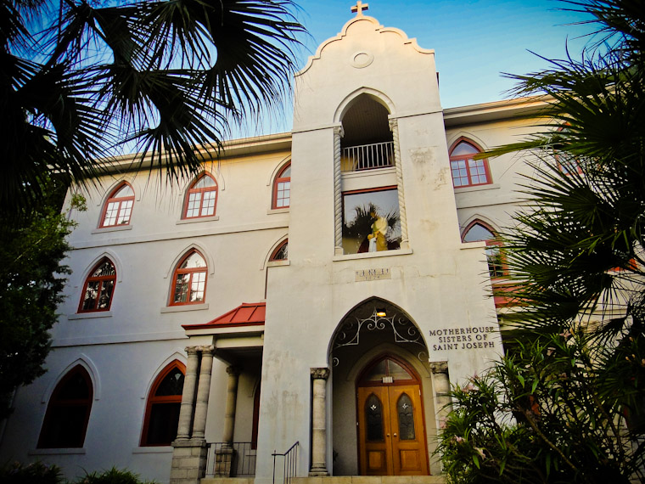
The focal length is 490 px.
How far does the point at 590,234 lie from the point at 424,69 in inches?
435

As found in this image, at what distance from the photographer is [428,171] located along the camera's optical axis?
13.1 meters

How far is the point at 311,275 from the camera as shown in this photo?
41.0ft

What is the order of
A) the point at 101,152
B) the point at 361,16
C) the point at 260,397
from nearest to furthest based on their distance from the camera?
the point at 101,152 → the point at 260,397 → the point at 361,16

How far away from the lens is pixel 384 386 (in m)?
13.4

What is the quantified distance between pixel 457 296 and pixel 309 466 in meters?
4.98

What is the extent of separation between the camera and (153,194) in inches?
711

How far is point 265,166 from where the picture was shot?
17359 mm

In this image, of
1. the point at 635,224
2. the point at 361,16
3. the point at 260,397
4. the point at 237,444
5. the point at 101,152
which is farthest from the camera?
the point at 361,16

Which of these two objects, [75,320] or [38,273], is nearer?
[38,273]

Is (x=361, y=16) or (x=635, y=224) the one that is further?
(x=361, y=16)

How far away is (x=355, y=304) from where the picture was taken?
38.9 ft

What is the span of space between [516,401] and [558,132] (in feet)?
9.00

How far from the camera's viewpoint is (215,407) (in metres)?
14.0

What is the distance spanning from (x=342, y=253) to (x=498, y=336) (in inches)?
167

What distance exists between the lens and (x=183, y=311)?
1549cm

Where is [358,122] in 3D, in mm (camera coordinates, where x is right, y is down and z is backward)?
(1195, -3949, -16281)

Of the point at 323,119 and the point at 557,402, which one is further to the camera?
the point at 323,119

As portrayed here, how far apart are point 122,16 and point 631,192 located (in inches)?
207

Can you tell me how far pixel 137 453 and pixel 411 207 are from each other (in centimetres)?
1028

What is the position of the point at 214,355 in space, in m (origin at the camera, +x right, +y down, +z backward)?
(-2.81, 2.94, -12.76)

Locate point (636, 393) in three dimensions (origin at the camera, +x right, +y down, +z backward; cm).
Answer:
(275, 132, -429)

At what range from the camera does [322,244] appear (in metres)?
12.8
